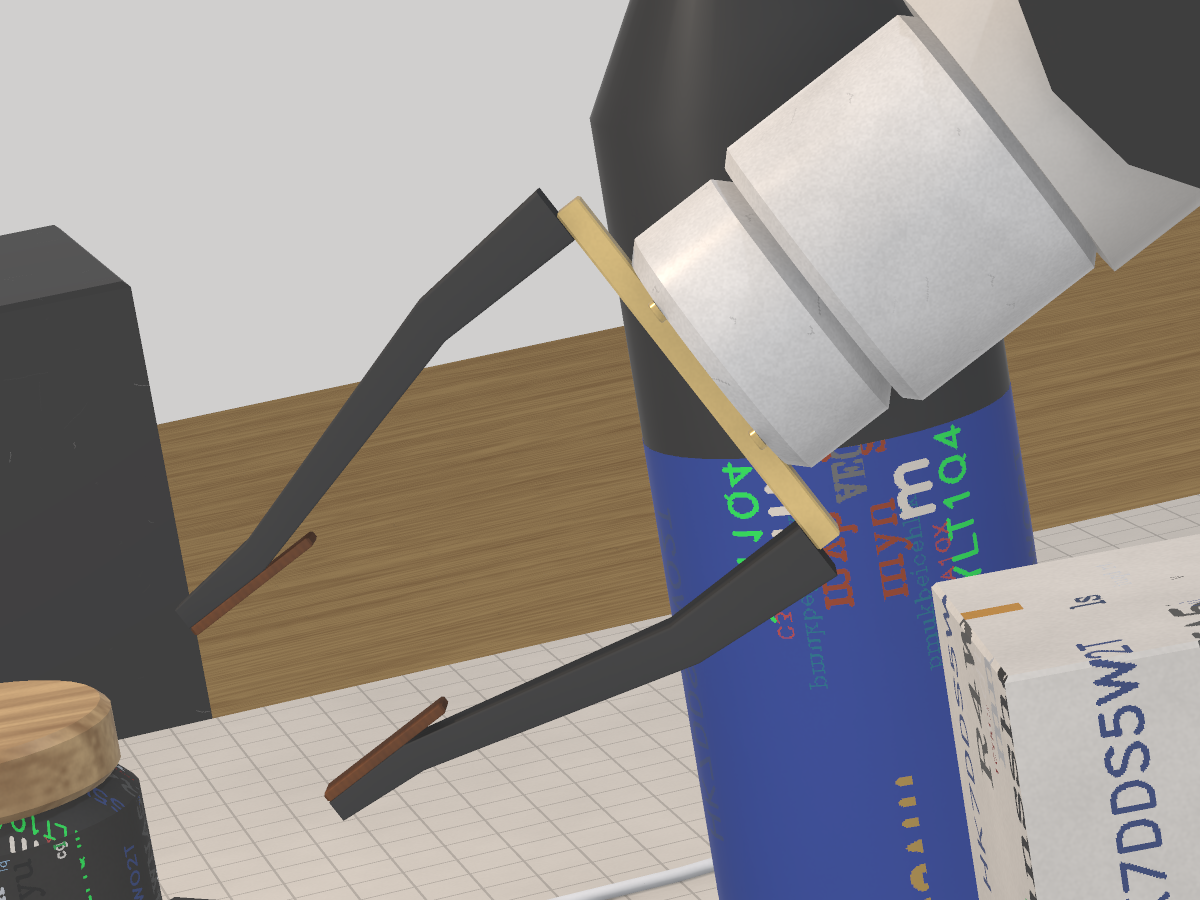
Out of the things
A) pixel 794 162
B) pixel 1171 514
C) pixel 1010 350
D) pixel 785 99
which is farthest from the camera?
pixel 1010 350

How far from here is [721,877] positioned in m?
1.058

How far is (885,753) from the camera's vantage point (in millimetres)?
1019

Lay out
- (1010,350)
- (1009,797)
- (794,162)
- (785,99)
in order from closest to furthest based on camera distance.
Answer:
(1009,797)
(794,162)
(785,99)
(1010,350)

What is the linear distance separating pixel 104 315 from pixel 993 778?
81.37 inches

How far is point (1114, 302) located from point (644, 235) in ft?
14.239

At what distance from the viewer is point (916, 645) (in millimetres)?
1015

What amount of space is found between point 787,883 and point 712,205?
0.189m

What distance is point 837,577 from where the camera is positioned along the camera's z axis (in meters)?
1.010

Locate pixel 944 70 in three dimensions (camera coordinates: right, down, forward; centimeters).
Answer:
(7.1, -7.8, 91.0)

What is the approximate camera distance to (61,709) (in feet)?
3.005

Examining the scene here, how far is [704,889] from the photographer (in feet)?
3.969

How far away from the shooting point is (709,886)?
1212mm

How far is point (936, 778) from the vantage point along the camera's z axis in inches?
40.23

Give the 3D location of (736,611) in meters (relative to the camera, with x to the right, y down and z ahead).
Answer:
(0.029, 0.034, 0.943)

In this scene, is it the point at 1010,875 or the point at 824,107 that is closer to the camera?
the point at 1010,875

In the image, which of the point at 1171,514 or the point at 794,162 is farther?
the point at 1171,514

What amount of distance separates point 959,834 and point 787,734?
4.6 centimetres

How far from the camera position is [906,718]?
101.8 cm

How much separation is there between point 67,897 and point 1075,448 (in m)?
3.678

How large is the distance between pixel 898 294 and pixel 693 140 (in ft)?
0.331

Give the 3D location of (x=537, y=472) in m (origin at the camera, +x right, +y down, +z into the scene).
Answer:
(-0.068, 0.025, 4.837)

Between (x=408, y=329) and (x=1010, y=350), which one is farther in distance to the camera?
(x=1010, y=350)
